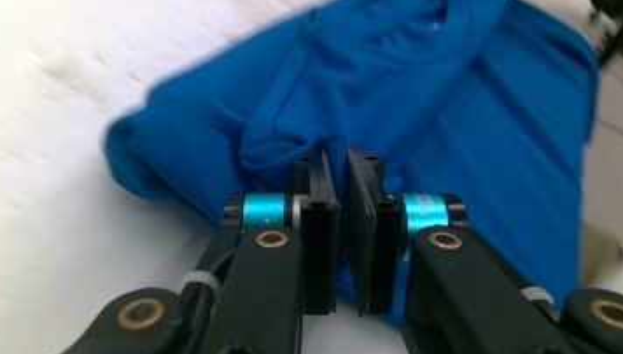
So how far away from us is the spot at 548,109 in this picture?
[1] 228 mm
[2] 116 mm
[1]
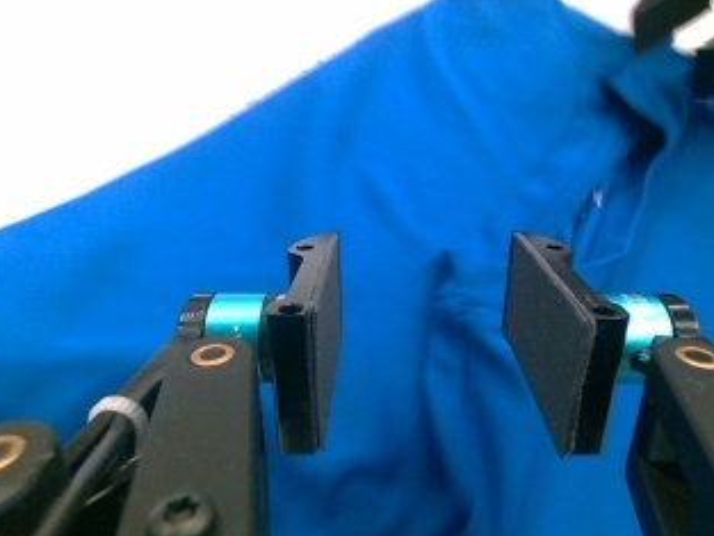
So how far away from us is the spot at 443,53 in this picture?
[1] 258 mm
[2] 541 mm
[1]
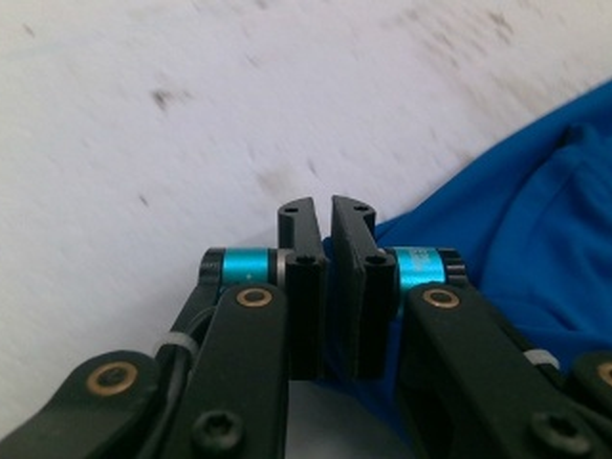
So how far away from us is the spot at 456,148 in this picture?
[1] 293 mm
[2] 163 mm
[2]
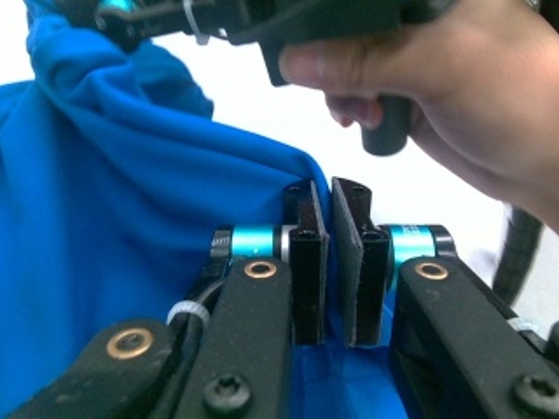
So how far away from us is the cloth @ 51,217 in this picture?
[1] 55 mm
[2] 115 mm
[2]
